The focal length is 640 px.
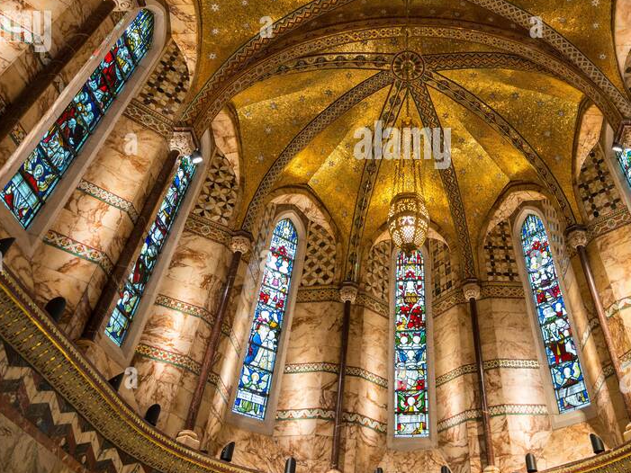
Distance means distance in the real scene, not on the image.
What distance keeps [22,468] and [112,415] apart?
1391 mm

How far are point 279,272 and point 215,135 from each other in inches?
117

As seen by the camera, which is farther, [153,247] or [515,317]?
[515,317]

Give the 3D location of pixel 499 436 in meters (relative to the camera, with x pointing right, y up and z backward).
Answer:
(3.10, -3.36, -10.69)

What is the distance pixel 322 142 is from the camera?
1396 cm

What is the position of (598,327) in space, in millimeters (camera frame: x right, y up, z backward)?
(4480, -1458, -9747)

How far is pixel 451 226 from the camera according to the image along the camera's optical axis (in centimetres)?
1404

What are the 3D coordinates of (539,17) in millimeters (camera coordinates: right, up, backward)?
(4060, 3977, -10900)

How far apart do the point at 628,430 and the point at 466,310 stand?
4575 mm

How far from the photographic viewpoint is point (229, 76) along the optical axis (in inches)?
448

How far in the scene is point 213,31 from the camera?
1123 cm

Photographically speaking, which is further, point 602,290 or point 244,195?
point 244,195

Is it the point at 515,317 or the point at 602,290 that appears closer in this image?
the point at 602,290

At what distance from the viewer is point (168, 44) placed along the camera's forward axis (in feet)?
36.1

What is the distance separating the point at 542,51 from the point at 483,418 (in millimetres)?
6591

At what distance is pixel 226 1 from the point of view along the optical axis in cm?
1114

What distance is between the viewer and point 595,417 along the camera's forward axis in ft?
32.2

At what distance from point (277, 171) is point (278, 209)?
3.40 ft

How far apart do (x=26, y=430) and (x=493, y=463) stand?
678 centimetres

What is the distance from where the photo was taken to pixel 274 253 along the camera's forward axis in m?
13.2

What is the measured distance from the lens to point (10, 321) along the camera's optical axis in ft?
21.9
